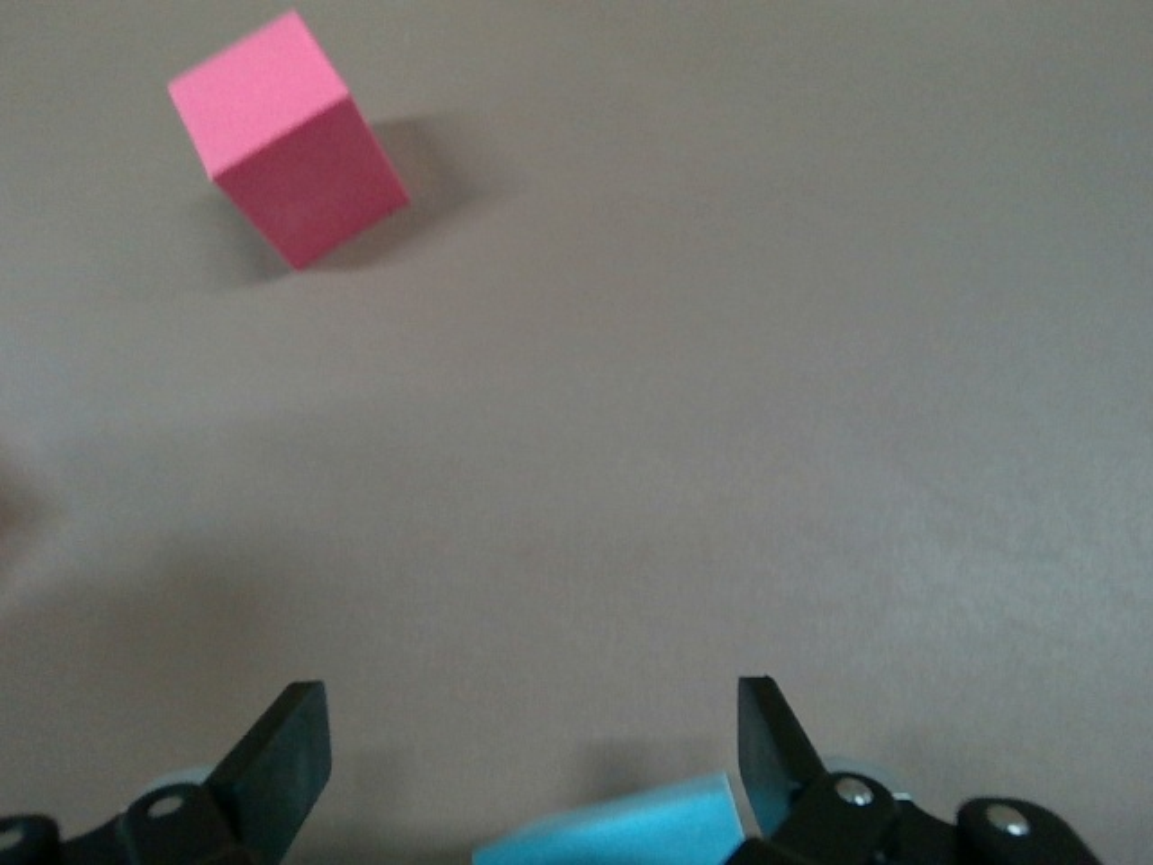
In a depth map from this camera where larger values mean farther, would the light blue block at (x=681, y=824) have a larger value than the red block at (x=281, y=136)?
no
Between the red block at (x=281, y=136) and the image centre, which has the smaller pixel x-coordinate, the centre or the object?
the object
A robot reported the light blue block at (x=681, y=824) as the less distant object compared with the red block at (x=281, y=136). Was that report accurate?
yes
From the camera's view, is it untrue that the red block at (x=281, y=136) is not to the right of the light blue block at (x=681, y=824)?
no
